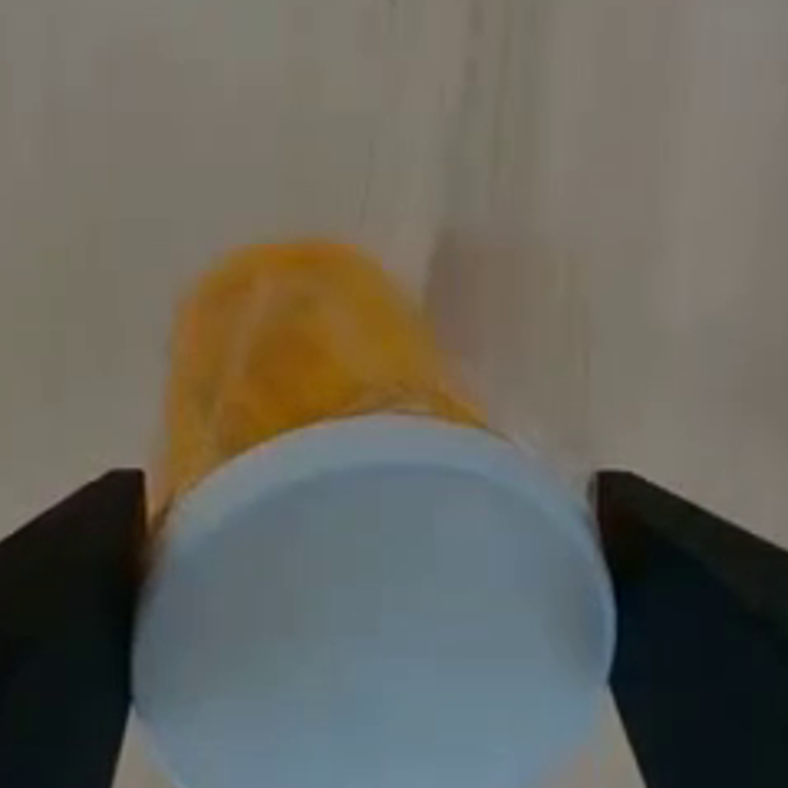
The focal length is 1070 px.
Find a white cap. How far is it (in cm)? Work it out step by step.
Pixel: (377, 614)
Endpoints: (136, 631), (611, 631)
Size in pixels = 611 - 136 = 475 px
Actual size ≈ 4.2 cm
Depth = focal length · actual size / size in pixels = 1070 · 4.2 / 475 = 9.5 cm
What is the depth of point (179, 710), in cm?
9.5
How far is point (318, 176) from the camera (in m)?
0.19
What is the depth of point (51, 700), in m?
0.07
